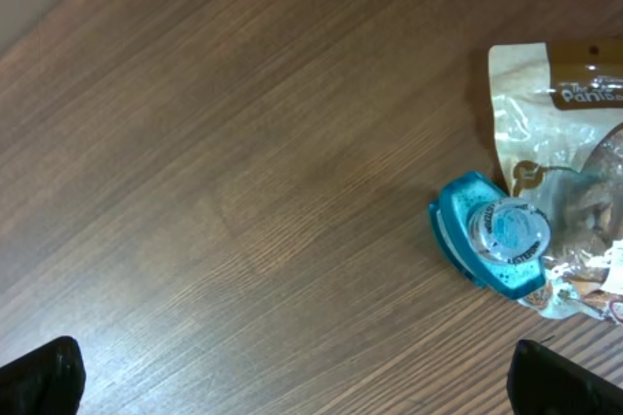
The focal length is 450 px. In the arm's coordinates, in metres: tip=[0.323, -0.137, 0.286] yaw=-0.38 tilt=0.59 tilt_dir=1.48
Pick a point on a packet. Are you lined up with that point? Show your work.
Packet: at (603, 144)
Spot straight below the gripper: (361, 284)
Offset right in the image ~ 0.183 m
Offset up in the image ~ 0.108 m
Image right, in the arm's axes = (cos(yaw), sin(yaw)) = (cos(-0.38), sin(-0.38)) = (0.929, -0.371)
Image up, in the arm's axes = (-sin(yaw), cos(yaw)) = (0.371, 0.929)
Move = offset right * image right + offset up * image up = 0.183 * (0.929, -0.371) + 0.108 * (0.371, 0.929) = (0.210, 0.032) m
Target = tip + move = (0.323, -0.137) + (0.210, 0.032) = (0.533, -0.105) m
Distance to move = sqrt(0.210**2 + 0.032**2) = 0.212 m
Lined up (within 0.02 m)? 0.212 >= 0.02, so no
